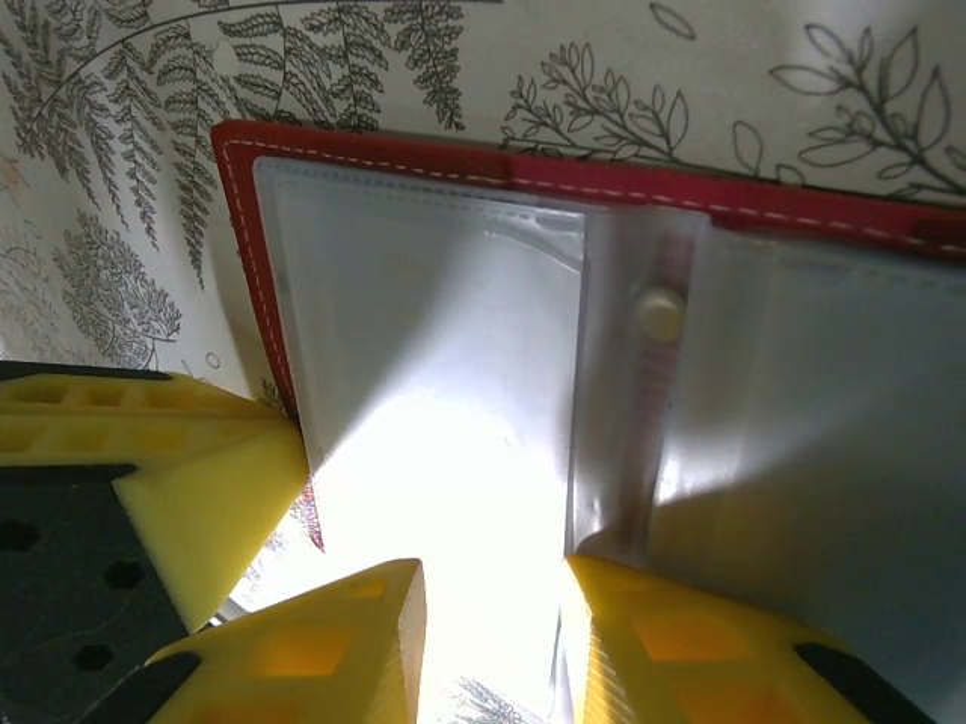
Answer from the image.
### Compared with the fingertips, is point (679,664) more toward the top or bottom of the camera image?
Bottom

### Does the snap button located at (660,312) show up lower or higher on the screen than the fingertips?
Higher

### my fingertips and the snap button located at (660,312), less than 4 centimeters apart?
No

